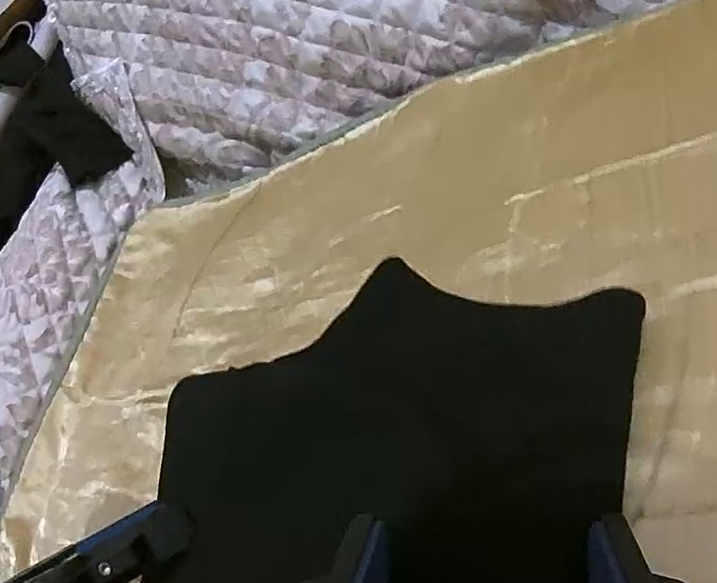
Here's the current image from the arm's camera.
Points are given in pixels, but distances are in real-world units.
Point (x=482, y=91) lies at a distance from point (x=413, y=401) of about 0.26 m.
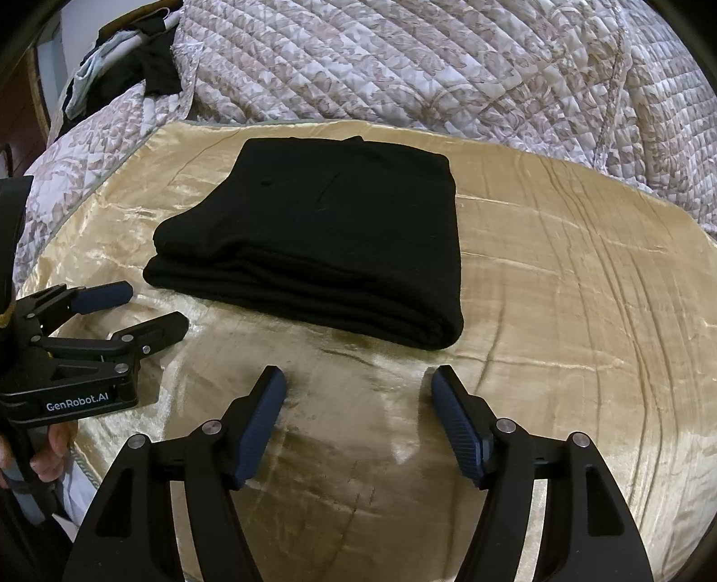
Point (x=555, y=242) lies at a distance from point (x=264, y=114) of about 0.48 m.
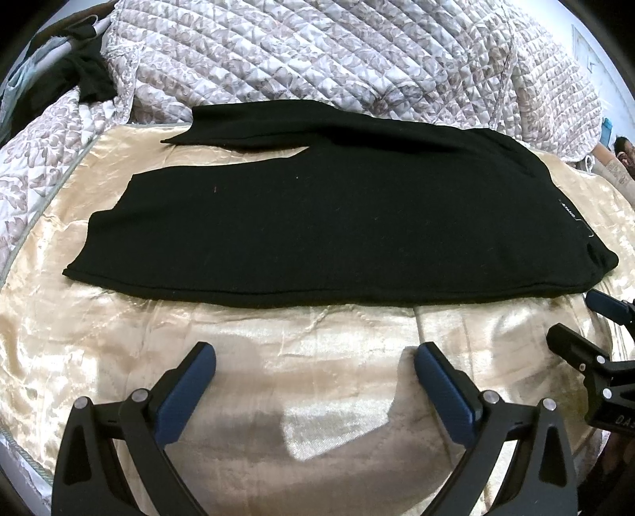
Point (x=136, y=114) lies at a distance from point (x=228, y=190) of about 0.35 m.
